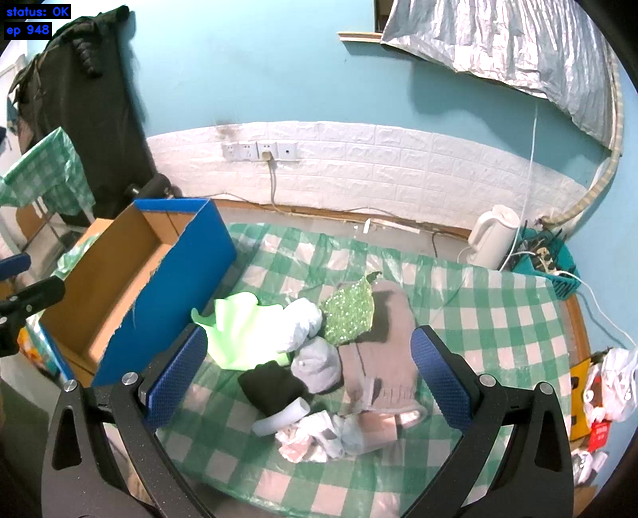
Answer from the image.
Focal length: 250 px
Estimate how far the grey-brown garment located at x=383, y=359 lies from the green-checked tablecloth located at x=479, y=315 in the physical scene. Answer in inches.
~7.6 inches
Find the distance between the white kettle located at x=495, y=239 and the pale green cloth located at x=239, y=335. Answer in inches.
~32.4 inches
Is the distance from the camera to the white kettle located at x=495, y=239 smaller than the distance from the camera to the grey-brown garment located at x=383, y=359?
no
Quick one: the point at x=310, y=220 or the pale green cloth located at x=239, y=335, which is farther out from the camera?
the point at x=310, y=220
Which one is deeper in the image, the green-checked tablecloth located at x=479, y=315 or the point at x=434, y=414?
the green-checked tablecloth located at x=479, y=315
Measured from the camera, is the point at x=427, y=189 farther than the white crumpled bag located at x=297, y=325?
yes
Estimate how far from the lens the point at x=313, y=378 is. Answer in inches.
~9.6 inches
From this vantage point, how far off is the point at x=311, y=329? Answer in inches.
~11.0 inches
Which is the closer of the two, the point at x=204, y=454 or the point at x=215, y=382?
the point at x=204, y=454
